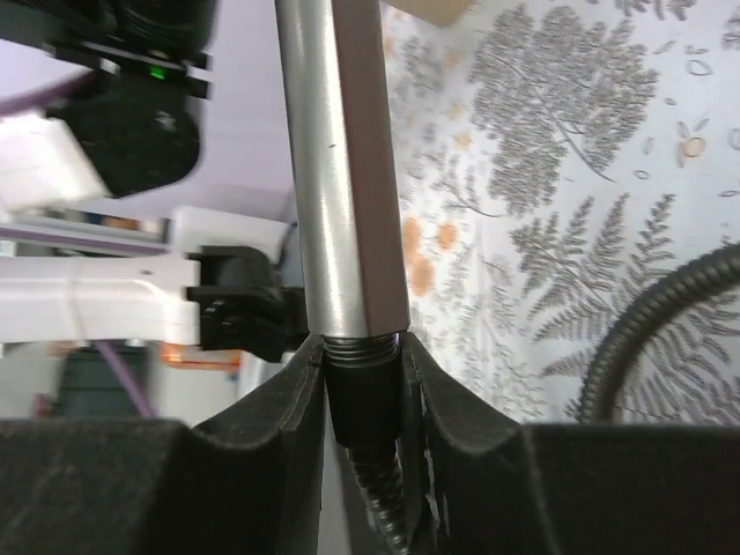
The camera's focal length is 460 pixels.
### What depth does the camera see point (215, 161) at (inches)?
25.0 inches

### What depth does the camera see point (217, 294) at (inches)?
13.5 inches

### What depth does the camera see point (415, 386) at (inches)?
3.9 inches

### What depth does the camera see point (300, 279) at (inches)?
23.4 inches

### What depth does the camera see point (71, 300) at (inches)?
12.5 inches

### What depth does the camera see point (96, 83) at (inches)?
9.5 inches

